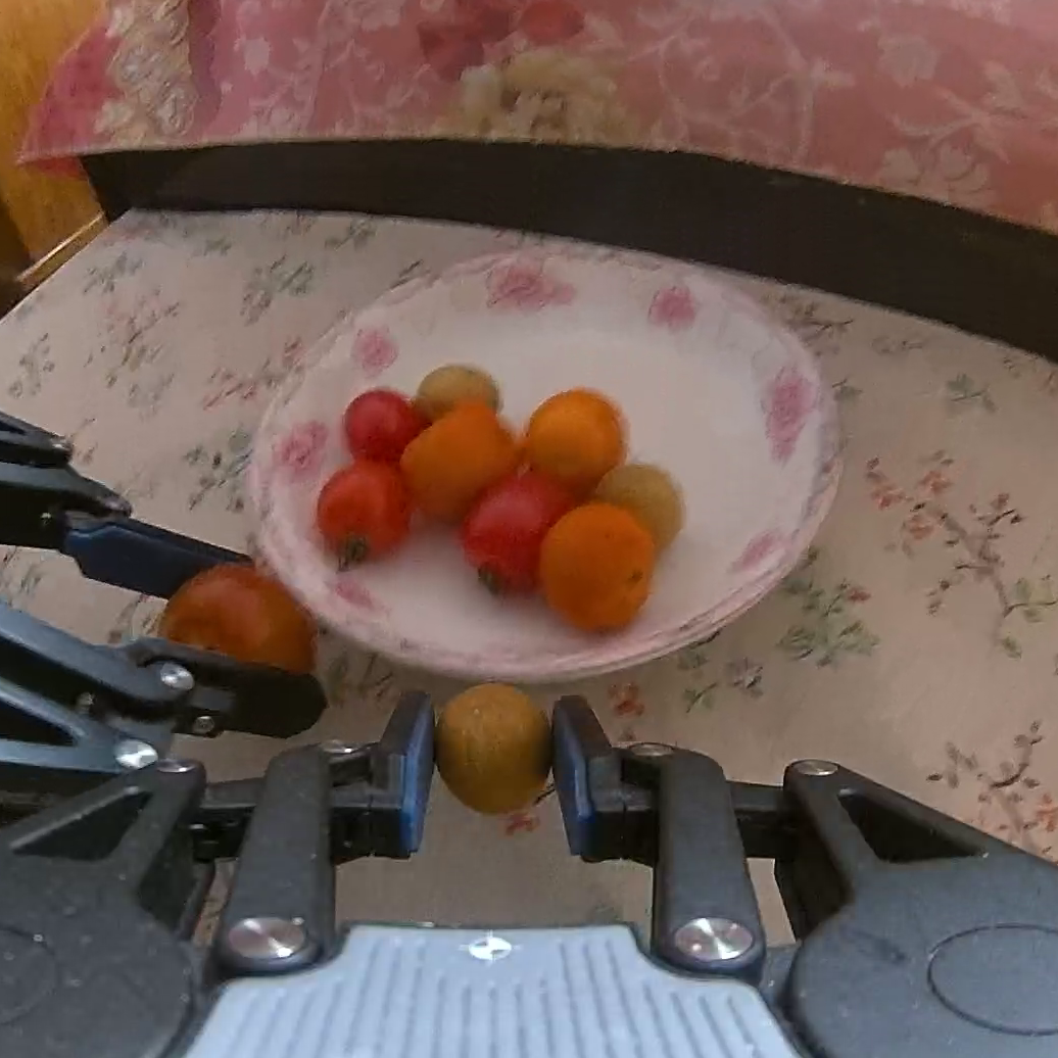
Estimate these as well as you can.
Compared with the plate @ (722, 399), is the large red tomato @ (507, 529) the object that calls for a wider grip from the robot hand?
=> No
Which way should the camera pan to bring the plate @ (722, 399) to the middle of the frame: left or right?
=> Right
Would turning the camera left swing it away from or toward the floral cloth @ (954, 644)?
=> Away from
